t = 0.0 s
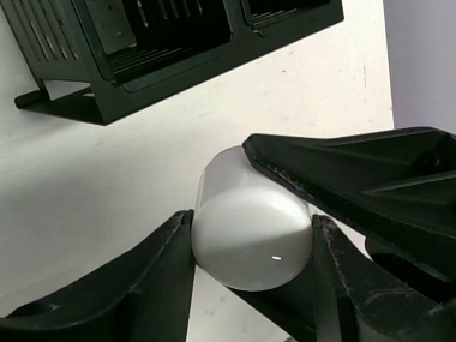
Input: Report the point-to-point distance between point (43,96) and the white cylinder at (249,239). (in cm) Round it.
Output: 24 cm
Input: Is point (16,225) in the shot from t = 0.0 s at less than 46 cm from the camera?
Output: yep
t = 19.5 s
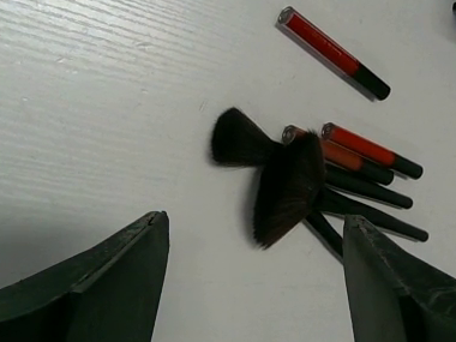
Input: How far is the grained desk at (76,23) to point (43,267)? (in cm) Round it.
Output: 13 cm
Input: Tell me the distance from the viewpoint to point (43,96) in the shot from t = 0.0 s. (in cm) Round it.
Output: 33 cm
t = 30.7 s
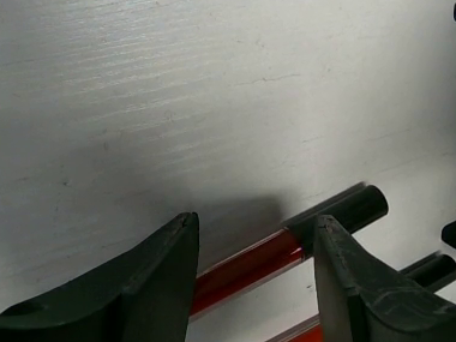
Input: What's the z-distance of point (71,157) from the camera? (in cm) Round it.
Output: 13 cm
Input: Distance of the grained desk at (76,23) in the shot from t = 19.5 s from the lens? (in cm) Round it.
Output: 25 cm
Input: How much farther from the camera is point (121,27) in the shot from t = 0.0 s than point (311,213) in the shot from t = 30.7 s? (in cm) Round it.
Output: 16 cm
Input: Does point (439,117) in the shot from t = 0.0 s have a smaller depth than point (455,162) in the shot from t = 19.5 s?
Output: nope
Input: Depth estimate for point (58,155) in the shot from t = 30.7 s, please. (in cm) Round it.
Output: 13 cm
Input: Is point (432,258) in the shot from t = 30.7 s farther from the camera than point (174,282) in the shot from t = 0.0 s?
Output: yep
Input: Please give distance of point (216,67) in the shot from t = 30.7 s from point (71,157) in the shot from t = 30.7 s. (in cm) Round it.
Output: 5 cm
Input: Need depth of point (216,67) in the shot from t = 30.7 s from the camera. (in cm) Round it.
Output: 14 cm
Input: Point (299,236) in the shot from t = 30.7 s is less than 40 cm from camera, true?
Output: yep
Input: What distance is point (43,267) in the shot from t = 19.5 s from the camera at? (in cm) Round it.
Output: 26 cm
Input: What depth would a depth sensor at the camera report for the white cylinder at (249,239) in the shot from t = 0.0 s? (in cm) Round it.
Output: 13 cm
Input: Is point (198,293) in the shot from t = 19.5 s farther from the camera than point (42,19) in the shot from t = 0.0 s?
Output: yep
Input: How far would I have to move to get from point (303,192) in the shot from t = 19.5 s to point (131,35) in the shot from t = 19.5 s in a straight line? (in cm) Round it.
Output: 14 cm
